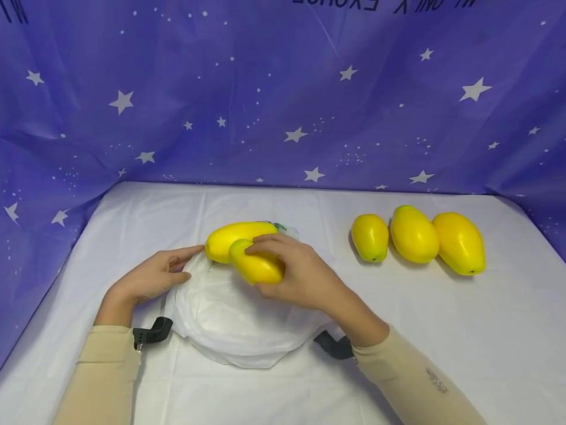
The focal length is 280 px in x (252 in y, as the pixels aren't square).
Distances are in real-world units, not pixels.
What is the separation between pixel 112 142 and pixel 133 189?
0.579 ft

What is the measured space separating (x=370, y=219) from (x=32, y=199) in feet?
2.009

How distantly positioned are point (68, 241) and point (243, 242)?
369 mm

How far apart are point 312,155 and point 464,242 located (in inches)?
13.56

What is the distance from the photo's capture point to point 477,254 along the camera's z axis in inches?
21.26

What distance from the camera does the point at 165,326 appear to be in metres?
0.408

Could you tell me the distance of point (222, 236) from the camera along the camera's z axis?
1.648 ft

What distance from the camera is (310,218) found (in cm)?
64.1

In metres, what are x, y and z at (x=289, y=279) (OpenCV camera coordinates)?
(0.008, 0.095, 0.360)

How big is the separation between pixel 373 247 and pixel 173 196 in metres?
0.456

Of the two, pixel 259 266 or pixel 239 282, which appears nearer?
pixel 259 266

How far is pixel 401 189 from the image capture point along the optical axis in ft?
2.309

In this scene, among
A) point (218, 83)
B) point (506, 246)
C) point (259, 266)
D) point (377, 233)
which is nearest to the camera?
point (259, 266)

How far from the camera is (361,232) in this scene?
565 mm

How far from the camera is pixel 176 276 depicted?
437mm

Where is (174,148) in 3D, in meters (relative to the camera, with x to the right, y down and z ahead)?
(-0.242, -0.157, 0.595)

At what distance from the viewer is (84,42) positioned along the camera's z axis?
0.323m

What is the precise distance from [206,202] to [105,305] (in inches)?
13.17

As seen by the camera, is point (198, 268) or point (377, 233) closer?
point (198, 268)

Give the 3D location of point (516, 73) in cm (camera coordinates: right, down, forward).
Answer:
(38.4, -25.6, 49.6)

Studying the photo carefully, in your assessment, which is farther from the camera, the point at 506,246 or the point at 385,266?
the point at 506,246

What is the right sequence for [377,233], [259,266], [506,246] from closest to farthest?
[259,266]
[377,233]
[506,246]

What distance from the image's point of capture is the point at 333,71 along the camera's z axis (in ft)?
1.426
